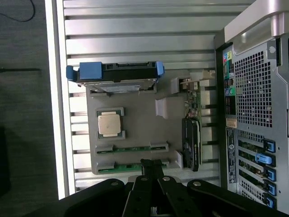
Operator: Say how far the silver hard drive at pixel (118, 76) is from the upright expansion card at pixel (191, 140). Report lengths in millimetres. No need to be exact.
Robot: around 174 millimetres
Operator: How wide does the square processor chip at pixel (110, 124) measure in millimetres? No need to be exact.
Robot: around 44 millimetres
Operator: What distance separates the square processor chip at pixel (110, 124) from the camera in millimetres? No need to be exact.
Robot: around 354 millimetres
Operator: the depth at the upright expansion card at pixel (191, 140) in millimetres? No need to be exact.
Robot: around 310 millimetres
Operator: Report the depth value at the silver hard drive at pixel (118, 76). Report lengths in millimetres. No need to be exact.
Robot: around 220 millimetres
